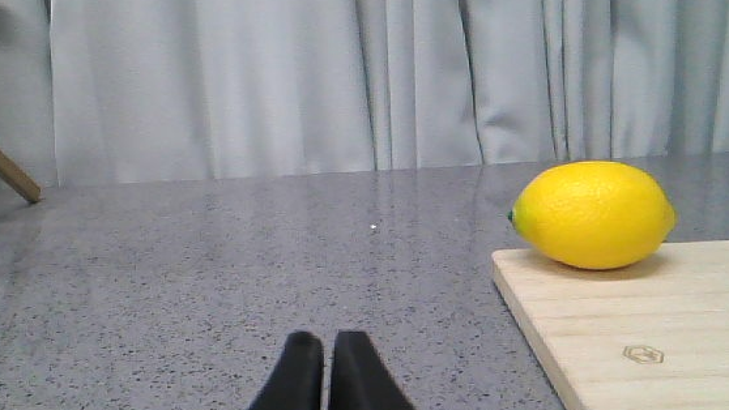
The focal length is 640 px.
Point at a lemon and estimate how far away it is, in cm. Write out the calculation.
Location: (593, 214)
Edge pixels: (592, 161), (592, 268)
Size in pixels = 268 - 161 = 107 px
Actual size: about 6.3 cm
Depth = focal length * actual size / size in pixels = 640 * 6.3 / 107 = 37.7 cm
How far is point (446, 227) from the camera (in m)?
0.543
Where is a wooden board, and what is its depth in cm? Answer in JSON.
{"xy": [639, 344], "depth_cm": 30.7}
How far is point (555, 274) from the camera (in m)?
0.388
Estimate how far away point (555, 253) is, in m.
0.382
